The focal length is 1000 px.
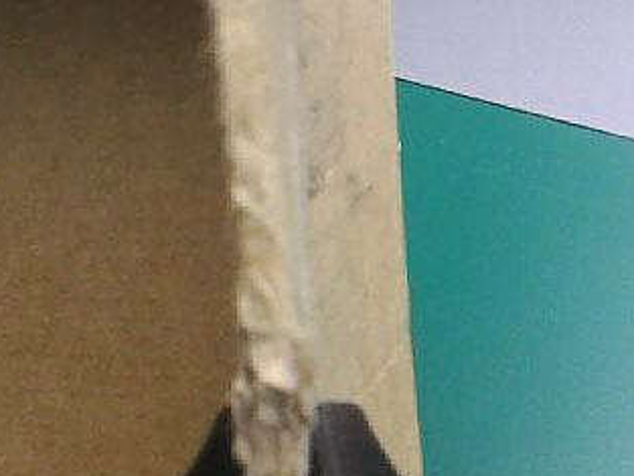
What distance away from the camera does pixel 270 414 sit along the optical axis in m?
0.10

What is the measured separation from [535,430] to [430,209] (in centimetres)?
15.8

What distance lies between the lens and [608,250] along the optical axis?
1.860 ft

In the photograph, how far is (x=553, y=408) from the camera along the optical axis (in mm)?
518

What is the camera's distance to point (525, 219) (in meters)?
0.59

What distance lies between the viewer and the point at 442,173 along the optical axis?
2.064ft

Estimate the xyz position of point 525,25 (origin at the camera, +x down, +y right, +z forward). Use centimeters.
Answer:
(-41.0, 40.1, 193.7)

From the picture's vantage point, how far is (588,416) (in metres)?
0.51

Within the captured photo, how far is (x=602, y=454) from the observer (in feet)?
1.63

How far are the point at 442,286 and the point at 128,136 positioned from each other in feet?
1.23

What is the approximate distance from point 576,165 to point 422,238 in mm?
103

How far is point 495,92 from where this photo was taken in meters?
1.85

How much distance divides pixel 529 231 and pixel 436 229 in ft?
0.18

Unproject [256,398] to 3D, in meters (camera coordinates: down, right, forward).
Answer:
(0.015, -0.006, 0.096)

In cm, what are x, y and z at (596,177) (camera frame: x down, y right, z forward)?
(-3.6, 16.5, 59.9)

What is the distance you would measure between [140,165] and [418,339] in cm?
35.7

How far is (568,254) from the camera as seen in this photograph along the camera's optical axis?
1.874 feet
